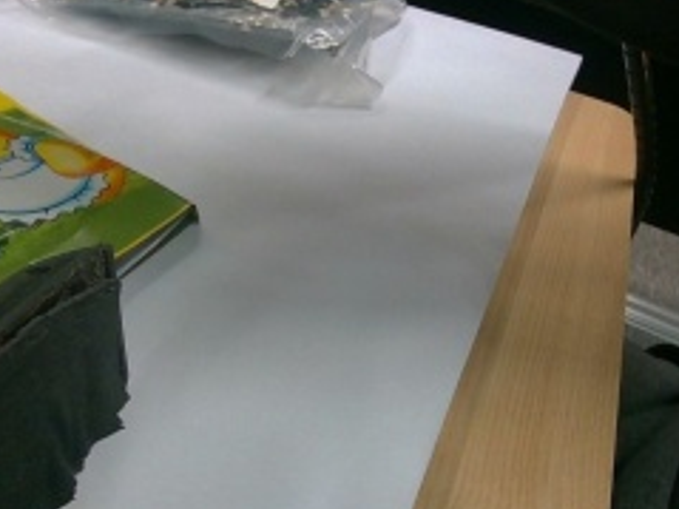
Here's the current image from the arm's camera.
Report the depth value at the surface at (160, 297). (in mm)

206

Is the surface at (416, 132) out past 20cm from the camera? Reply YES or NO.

YES

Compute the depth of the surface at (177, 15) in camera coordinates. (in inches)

13.3

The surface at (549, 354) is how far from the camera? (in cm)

24.4

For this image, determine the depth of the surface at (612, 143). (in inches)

16.1

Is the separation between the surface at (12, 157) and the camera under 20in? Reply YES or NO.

YES

